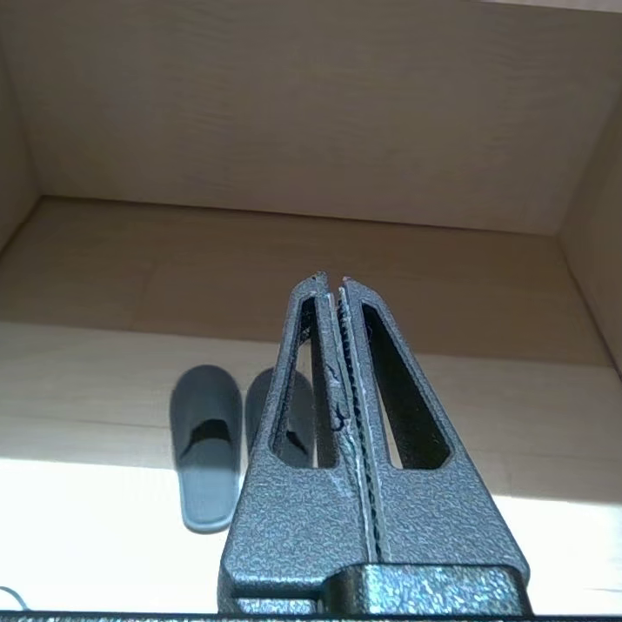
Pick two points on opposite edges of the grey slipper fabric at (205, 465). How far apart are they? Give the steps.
Actual size ≈ 25.3 cm
Endpoints: (205, 365), (205, 532)
Size in the image = 532 - 365 = 167 px
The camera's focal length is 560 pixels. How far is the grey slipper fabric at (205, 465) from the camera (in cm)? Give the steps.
Distance = focal length · actual size / size in the image = 560 · 25.3 / 167 = 84.8 cm
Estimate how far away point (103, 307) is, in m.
1.02
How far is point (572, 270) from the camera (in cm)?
114.8
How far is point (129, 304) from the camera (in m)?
1.03
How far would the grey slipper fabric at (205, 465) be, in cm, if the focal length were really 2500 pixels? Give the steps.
Distance = focal length · actual size / size in the image = 2500 · 25.3 / 167 = 378.7 cm
